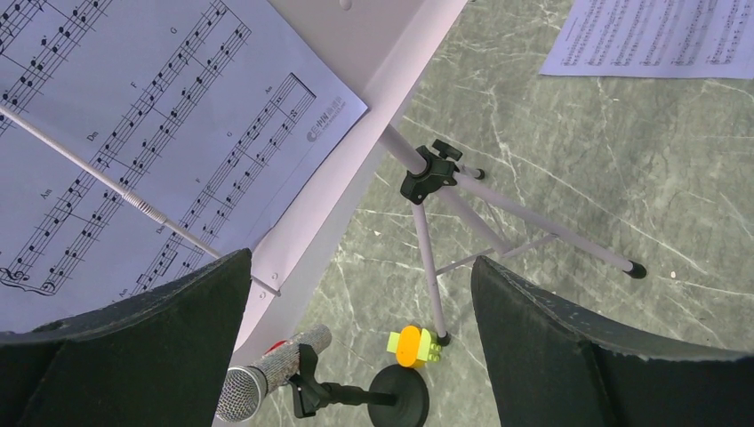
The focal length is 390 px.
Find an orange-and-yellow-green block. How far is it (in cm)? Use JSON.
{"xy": [414, 346], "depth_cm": 60.5}
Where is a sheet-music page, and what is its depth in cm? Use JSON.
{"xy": [179, 88], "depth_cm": 19.3}
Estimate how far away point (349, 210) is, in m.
0.845
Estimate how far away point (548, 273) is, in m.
0.563
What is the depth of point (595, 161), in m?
0.589
